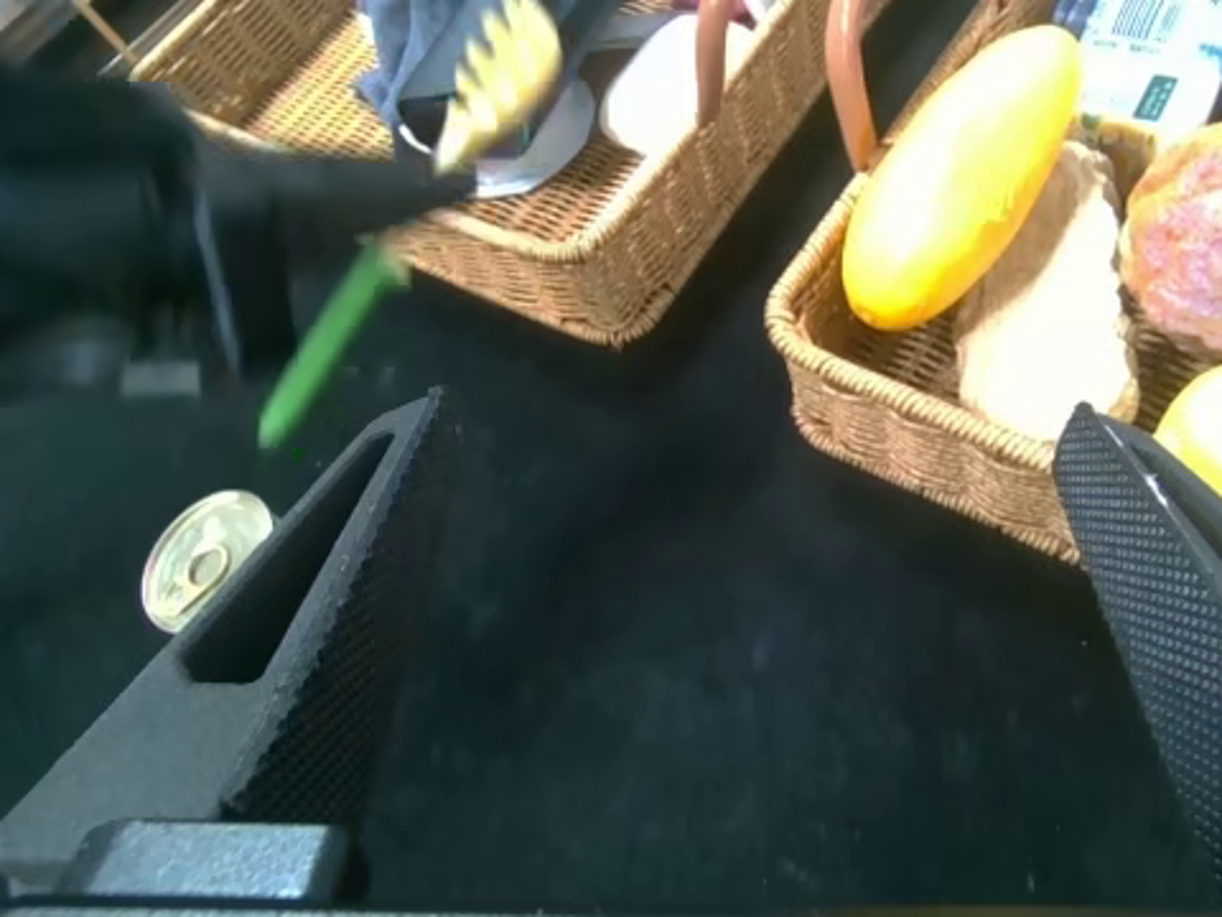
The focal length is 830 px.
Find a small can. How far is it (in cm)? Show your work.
Location: (204, 546)
Endpoints: (146, 608), (252, 495)
Size in the image = √((252 - 146)² + (608 - 495)²) = 155 px
Real size ≈ 6.5 cm
Distance = focal length · real size / size in the image = 830 · 6.5 / 155 = 34.8 cm
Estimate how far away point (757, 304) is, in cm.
39.2
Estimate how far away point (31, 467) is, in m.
0.467
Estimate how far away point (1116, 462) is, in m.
0.106
